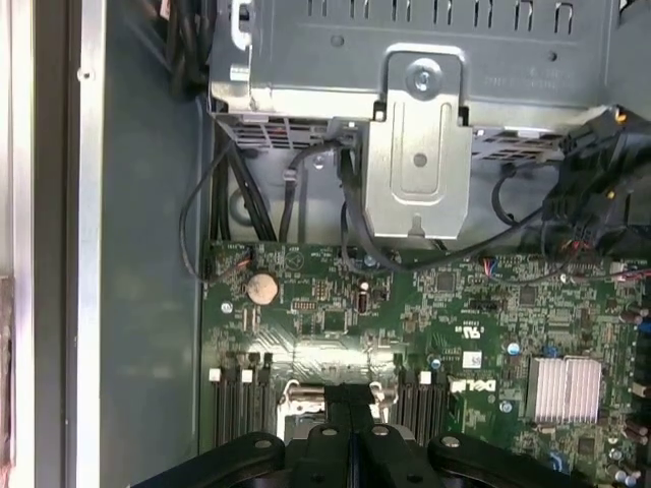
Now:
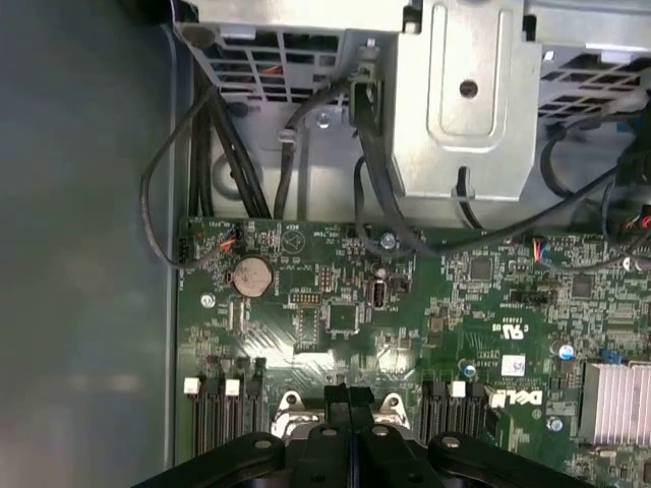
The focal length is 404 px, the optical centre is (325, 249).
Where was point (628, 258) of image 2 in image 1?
[564, 273]
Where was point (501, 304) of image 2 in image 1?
[462, 310]
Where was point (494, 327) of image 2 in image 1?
[456, 329]
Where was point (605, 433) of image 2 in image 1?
[544, 413]
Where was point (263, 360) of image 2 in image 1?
[271, 355]
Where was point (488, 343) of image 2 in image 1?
[452, 341]
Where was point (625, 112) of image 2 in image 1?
[555, 160]
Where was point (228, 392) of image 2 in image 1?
[243, 380]
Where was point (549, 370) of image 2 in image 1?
[501, 363]
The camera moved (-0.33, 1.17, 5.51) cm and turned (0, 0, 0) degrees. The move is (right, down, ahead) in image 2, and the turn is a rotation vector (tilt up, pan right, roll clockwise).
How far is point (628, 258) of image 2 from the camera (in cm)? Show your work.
Match in image 1: (564, 273)
Lens distortion: small
Corrected for the turn = (564, 273) rotated by (0, 0, 0) degrees = (564, 273)
Disparity in x = 564 − 628 = -64 px
Pixels from centre = 564 − 325 = 239 px
Depth = (focal length × move right − pixels from centre × move ahead) / disparity = (404 × (-0.33) − 239 × 5.51) / (-64) = (-133.32 − 1316.89) / (-64) = -1450.21 / (-64) = 22.7 cm
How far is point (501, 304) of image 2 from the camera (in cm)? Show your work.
Match in image 1: (462, 310)
Lens distortion: small
Corrected for the turn = (462, 310) rotated by (0, 0, 0) degrees = (462, 310)
Disparity in x = 462 − 501 = -39 px
Pixels from centre = 462 − 325 = 137 px
Depth = (focal length × move right − pixels from centre × move ahead) / disparity = (404 × (-0.33) − 137 × 5.51) / (-39) = (-133.32 − 754.87) / (-39) = -888.19 / (-39) = 22.8 cm
